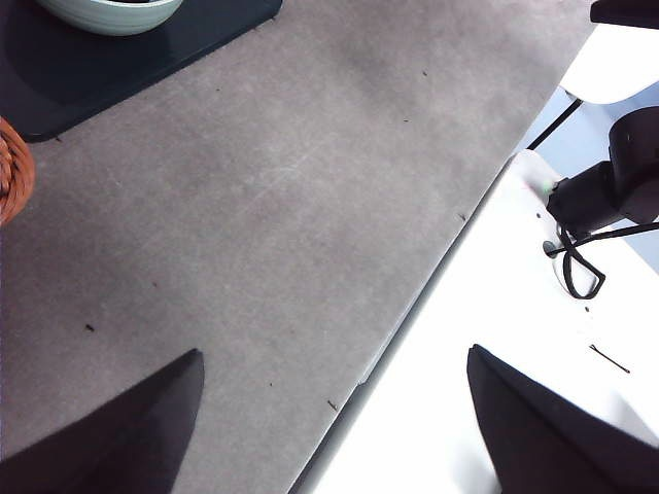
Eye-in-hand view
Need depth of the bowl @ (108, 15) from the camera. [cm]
About 29.4 centimetres.
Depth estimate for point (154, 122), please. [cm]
About 32.9 centimetres.
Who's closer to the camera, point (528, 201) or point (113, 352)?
Point (113, 352).
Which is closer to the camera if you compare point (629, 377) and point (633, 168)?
Point (633, 168).
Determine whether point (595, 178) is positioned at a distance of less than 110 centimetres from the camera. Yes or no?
Yes.
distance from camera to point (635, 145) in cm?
About 39.9 centimetres.
